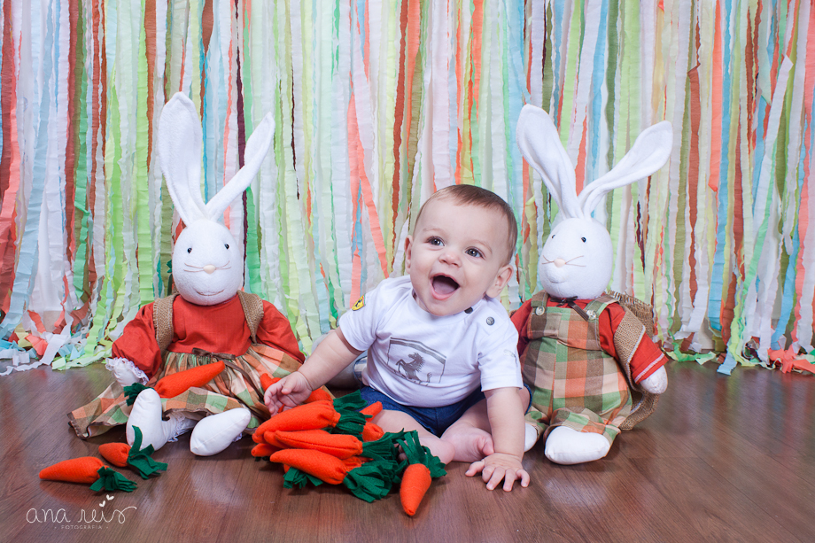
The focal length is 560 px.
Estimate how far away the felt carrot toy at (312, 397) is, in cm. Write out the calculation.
Edge pixels: (260, 381), (332, 400)
Real size ~ 14.5 cm
Apparent size = sqrt((332 - 260)**2 + (400 - 381)**2) = 74 px
Distance from the camera = focal length * real size / apparent size = 560 * 14.5 / 74 = 109.7 cm
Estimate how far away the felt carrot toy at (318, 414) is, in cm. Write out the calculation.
Edge pixels: (259, 426), (363, 429)
Real size ~ 17.2 cm
Apparent size = sqrt((363 - 259)**2 + (429 - 426)**2) = 104 px
Distance from the camera = focal length * real size / apparent size = 560 * 17.2 / 104 = 92.6 cm
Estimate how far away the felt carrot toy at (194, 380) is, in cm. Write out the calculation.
Edge pixels: (156, 391), (224, 365)
Real size ~ 13.2 cm
Apparent size = sqrt((224 - 156)**2 + (391 - 365)**2) = 73 px
Distance from the camera = focal length * real size / apparent size = 560 * 13.2 / 73 = 101.3 cm
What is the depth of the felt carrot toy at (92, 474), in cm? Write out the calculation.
Edge pixels: (46, 467), (136, 487)
Real size ~ 13.2 cm
Apparent size = sqrt((136 - 46)**2 + (487 - 467)**2) = 92 px
Distance from the camera = focal length * real size / apparent size = 560 * 13.2 / 92 = 80.3 cm
